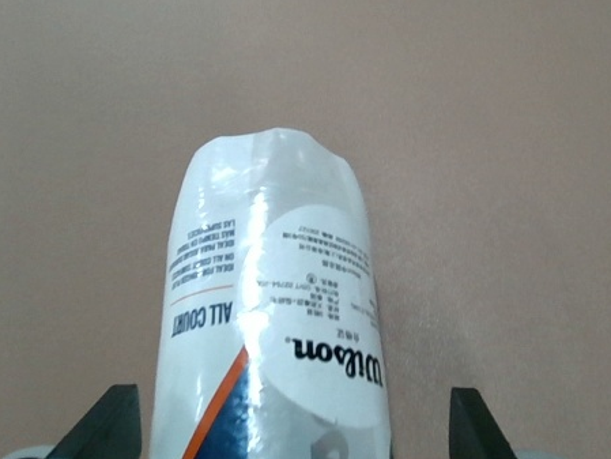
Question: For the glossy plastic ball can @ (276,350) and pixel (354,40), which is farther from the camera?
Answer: pixel (354,40)

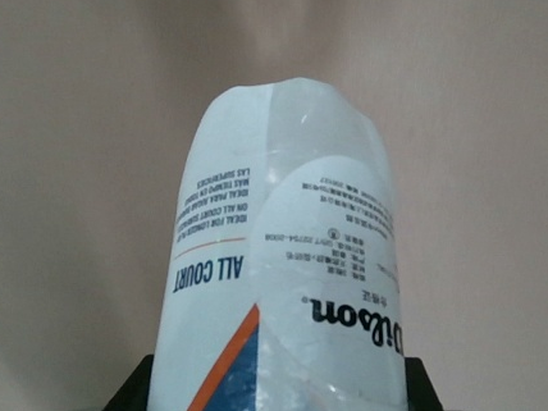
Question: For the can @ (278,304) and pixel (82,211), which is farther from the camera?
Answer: pixel (82,211)

